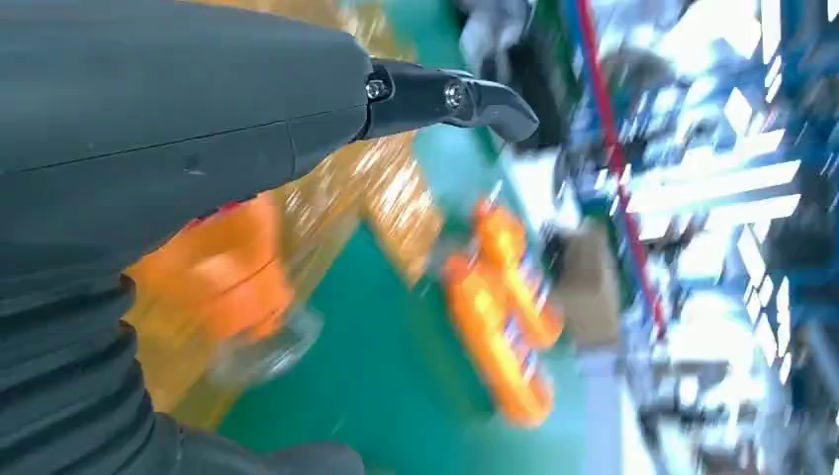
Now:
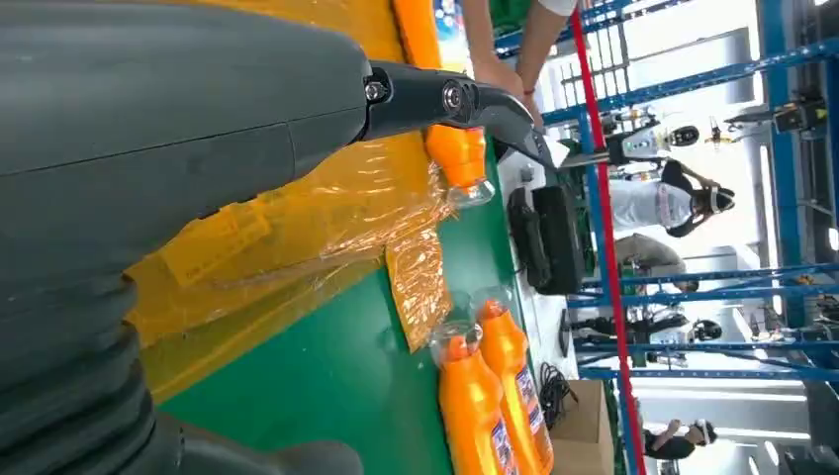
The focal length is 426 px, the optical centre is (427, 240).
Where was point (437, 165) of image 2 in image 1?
hidden
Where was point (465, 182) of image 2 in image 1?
hidden
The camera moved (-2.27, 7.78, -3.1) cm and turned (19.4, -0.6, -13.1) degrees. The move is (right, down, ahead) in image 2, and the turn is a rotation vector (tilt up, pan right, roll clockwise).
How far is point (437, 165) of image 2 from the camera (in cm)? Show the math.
Same point in image 1: hidden, so can't triangulate
Depth ≈ 55.0 cm
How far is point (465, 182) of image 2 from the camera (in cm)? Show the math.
Same point in image 1: hidden, so can't triangulate
Depth ≈ 53.0 cm
